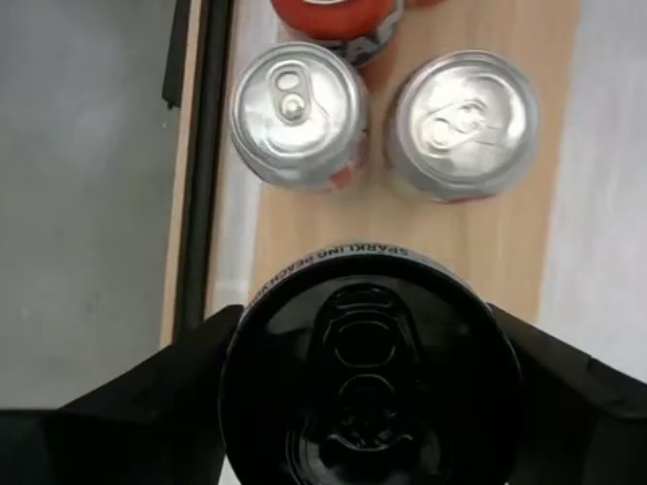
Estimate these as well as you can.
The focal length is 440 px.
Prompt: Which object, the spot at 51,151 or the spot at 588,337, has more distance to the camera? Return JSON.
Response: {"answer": "spot at 51,151"}

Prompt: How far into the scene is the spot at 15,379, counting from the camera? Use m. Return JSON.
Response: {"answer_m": 1.26}

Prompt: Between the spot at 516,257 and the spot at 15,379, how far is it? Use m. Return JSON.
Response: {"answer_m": 1.49}

